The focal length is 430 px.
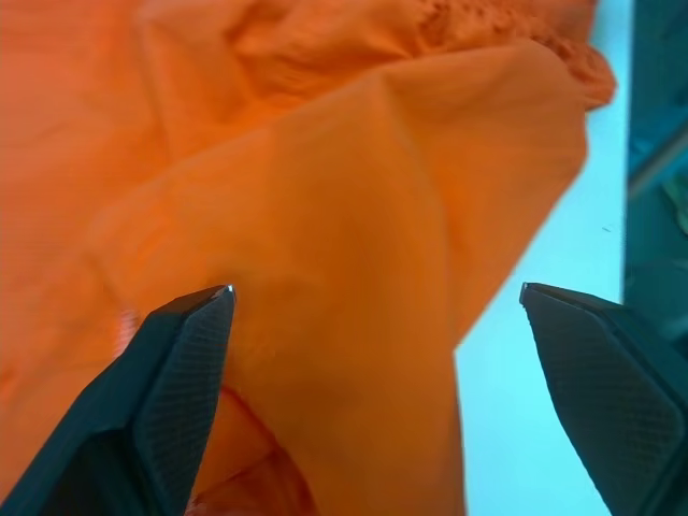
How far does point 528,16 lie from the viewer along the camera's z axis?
0.197 metres

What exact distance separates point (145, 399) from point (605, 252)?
8.17 inches

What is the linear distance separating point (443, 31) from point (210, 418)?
0.590 feet

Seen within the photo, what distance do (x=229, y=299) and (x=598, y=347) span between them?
0.253 ft

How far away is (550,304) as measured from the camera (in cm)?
9.3

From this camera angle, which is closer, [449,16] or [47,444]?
[47,444]

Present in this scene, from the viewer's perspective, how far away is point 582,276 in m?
0.185

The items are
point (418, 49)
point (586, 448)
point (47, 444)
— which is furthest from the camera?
point (418, 49)

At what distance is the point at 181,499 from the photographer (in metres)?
0.070

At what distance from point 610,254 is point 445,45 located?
12.4cm

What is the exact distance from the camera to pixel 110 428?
0.185 feet

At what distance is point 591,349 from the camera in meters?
0.078

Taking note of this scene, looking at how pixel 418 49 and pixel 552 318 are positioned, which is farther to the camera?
pixel 418 49

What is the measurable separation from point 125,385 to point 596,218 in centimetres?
21.8

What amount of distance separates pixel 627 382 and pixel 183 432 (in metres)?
0.074

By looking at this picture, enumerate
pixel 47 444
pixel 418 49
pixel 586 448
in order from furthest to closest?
pixel 418 49 → pixel 586 448 → pixel 47 444

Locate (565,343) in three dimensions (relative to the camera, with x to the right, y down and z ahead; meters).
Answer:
(0.046, 0.017, 0.087)

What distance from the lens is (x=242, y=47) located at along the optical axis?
0.574ft

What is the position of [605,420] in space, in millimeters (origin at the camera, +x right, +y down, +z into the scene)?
(46, 29, 74)

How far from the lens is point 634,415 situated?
0.221 feet

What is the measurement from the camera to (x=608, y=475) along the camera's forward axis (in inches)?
2.89

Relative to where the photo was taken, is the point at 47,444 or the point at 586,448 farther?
the point at 586,448

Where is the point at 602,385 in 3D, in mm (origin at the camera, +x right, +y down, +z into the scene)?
(46, 22, 75)
